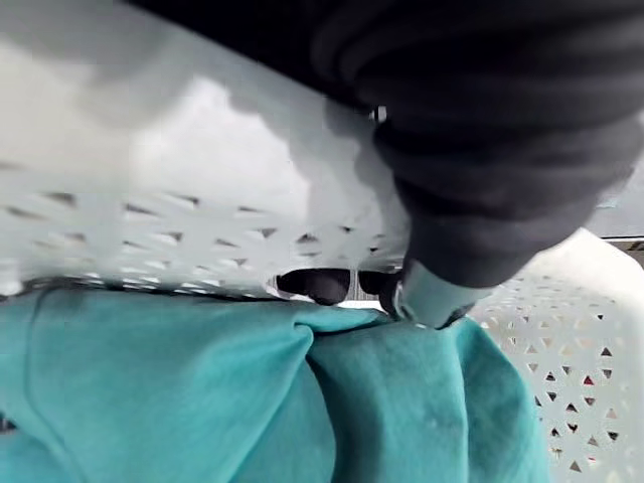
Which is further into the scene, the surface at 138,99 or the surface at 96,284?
The surface at 96,284
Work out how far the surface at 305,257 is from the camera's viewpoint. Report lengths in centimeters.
10.1 cm
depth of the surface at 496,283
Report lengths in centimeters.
7.6 cm
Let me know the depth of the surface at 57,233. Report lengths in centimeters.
8.0 cm
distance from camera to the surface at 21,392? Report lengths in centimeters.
10.4 cm
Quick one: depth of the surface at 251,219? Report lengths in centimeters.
7.7 cm
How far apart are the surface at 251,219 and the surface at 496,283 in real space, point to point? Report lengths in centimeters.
6.3 cm
